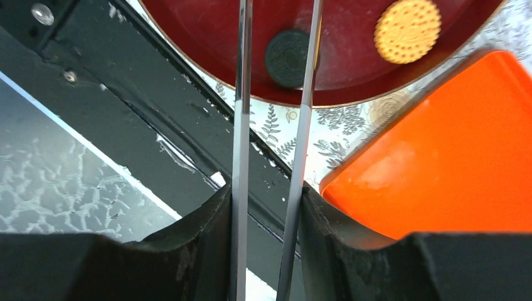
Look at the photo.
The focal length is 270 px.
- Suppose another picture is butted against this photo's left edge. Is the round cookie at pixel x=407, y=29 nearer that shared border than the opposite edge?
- No.
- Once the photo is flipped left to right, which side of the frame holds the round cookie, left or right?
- Left.
